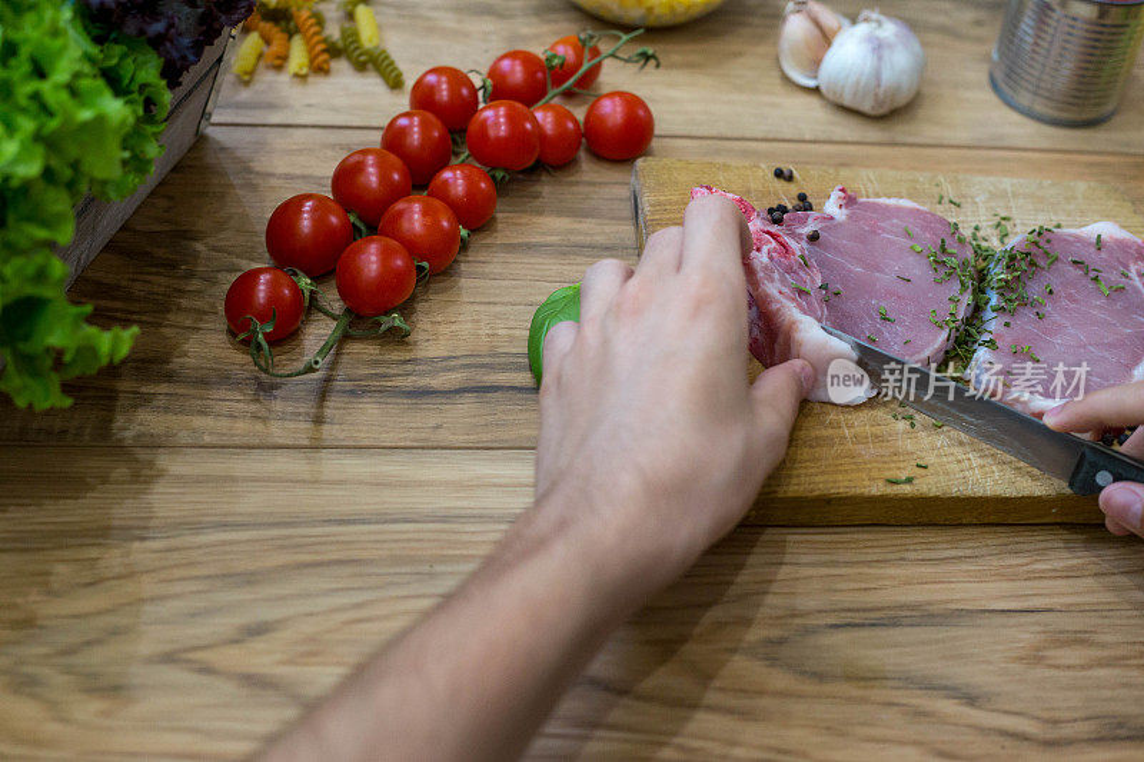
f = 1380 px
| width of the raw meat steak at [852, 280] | 86mm |
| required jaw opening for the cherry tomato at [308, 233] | 33mm |
